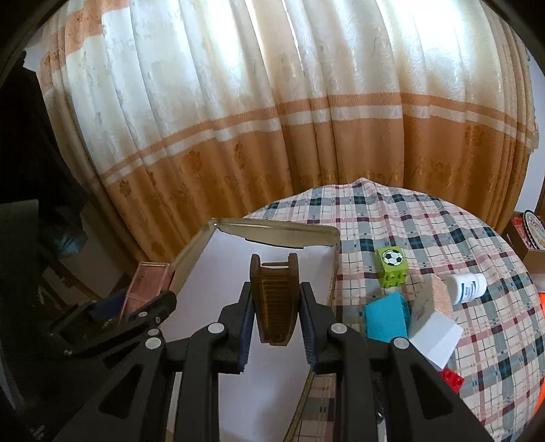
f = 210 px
Estimate the camera's range to point (321,114). Give it in centimeters.

44.7 cm

Estimate the camera's range to point (438,138). Give it in centimeters.

43.5 cm

Estimate the camera's range to point (300,389). Give it in centimeters.

15.0 cm

Estimate the camera's range to point (301,166). Give it in centimeters.

56.4 cm

Estimate the camera's range to point (196,159). Give it in centimeters.

62.7 cm

Estimate the camera's range to point (283,338). Give it in centimeters.

11.4 cm

Please determine how far apart point (321,114) and point (196,159) are. Give it in centimeters.

41.9 cm

For this image, determine the depth of point (435,291). Give it in centimeters.

13.8 cm

